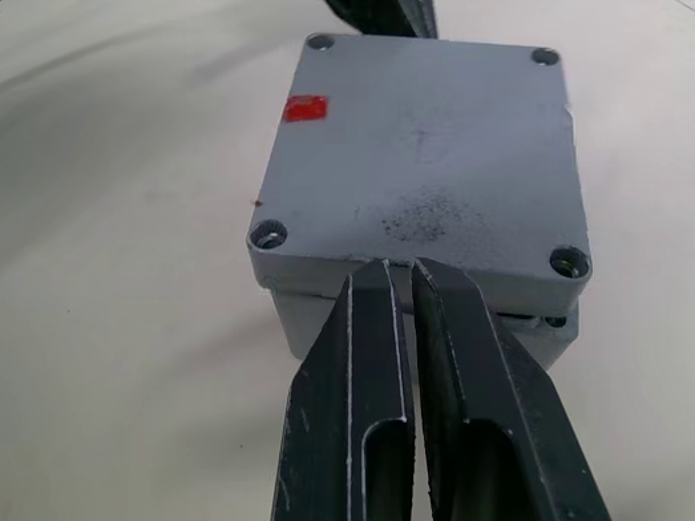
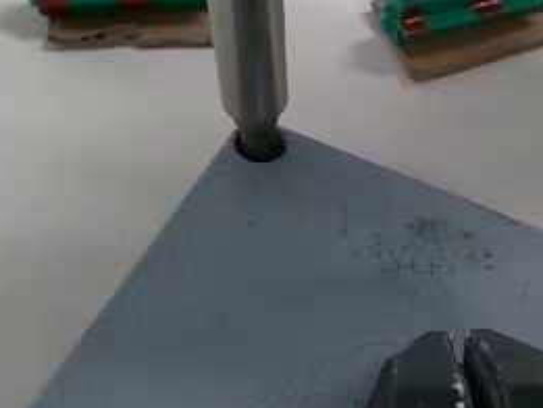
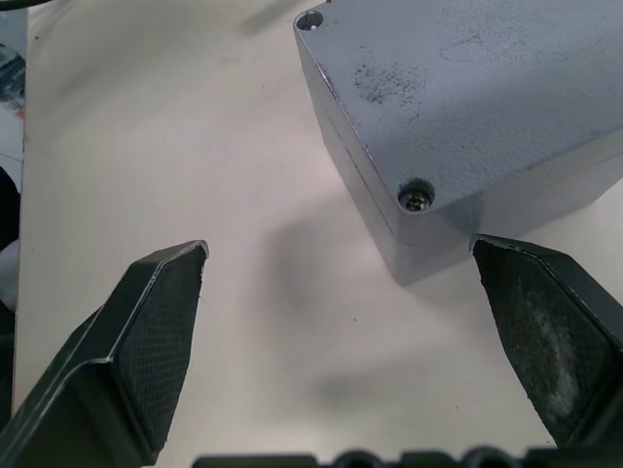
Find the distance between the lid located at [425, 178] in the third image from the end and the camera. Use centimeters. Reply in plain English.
I'd estimate 11.5 centimetres.

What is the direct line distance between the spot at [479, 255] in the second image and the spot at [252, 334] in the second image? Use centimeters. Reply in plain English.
Estimated: 3.4 centimetres.

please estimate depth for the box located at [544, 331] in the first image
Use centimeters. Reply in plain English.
Around 10.9 centimetres.

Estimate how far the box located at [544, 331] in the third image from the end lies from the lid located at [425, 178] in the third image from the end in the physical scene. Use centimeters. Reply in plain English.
They're about 4.1 centimetres apart.

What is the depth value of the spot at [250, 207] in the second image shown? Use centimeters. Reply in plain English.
The camera is 11.9 centimetres from the spot at [250, 207] in the second image shown.

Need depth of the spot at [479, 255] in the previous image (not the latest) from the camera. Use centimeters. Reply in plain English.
That's 11.3 centimetres.

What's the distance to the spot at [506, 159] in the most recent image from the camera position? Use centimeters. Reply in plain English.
Estimated at 8.2 centimetres.

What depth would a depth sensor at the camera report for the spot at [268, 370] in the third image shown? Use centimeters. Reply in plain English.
It's 12.9 centimetres away.

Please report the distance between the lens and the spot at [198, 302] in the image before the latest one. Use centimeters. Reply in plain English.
Somewhere near 10.9 centimetres.

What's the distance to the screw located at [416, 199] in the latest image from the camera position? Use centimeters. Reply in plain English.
Depth: 8.0 centimetres.

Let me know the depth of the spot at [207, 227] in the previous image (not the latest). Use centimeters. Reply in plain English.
11.7 centimetres.

